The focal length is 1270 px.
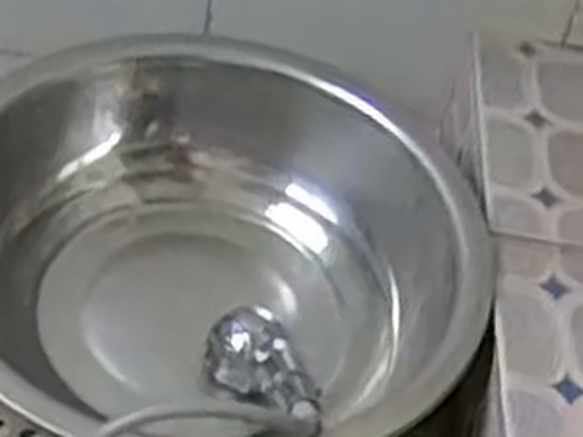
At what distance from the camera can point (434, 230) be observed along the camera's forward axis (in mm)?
804

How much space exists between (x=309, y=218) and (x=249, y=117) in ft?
0.266

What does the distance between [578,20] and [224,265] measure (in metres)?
0.313

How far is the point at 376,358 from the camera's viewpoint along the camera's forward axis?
76.5 cm

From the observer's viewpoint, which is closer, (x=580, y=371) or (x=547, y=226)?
(x=580, y=371)

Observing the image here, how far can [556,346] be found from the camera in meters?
0.718

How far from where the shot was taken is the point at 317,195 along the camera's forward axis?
2.830 ft

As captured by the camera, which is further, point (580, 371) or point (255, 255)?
point (255, 255)

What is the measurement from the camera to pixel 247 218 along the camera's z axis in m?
0.867

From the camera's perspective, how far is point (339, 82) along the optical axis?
0.857 meters

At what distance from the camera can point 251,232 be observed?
2.834ft

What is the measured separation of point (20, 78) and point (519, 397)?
0.368 m

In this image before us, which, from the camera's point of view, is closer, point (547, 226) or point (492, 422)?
point (492, 422)

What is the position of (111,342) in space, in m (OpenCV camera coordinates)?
(-0.113, 0.078, 0.792)

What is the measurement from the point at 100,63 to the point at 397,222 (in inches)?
8.71

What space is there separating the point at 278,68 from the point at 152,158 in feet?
0.350

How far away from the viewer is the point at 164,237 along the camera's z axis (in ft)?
2.799

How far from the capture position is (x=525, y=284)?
755 millimetres

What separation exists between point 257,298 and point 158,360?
0.085 meters

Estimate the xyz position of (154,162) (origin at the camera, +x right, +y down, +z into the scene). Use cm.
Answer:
(-9.2, -3.8, 84.8)

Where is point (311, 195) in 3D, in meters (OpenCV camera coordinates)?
(0.014, -0.016, 0.865)
